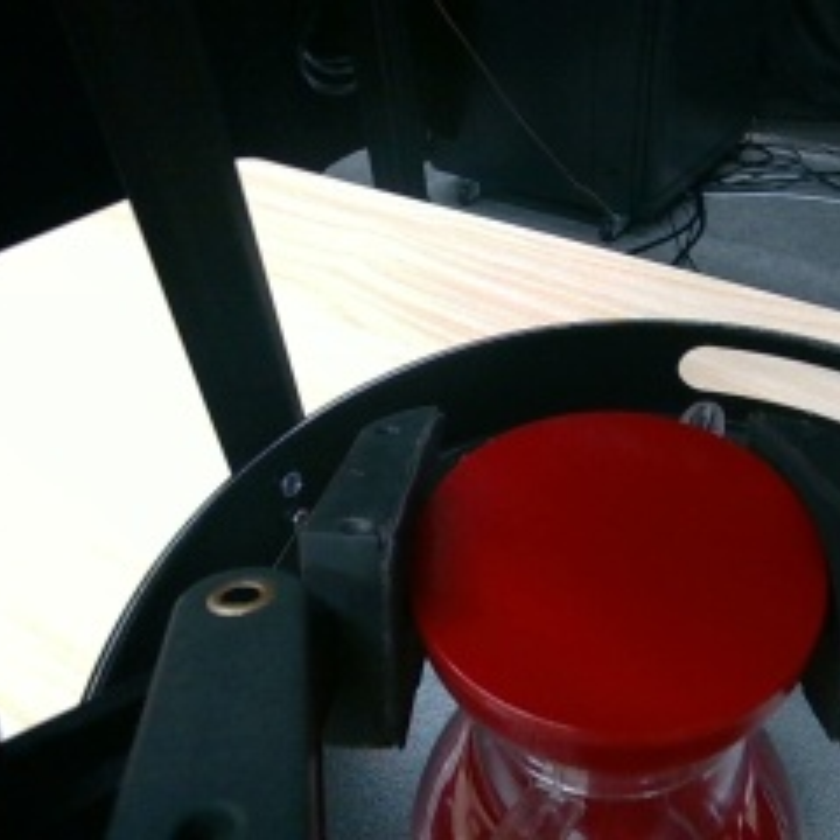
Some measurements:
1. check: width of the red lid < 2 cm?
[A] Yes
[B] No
B
